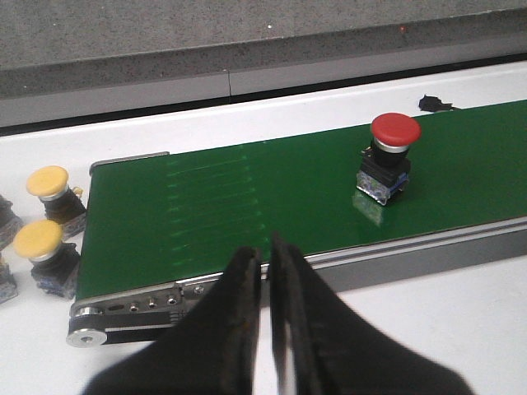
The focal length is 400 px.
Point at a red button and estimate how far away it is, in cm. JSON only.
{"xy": [394, 129], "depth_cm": 31.3}
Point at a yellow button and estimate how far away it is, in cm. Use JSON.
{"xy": [48, 181], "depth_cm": 39.1}
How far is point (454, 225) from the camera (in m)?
0.345
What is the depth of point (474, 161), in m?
0.394
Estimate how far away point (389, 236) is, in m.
0.340
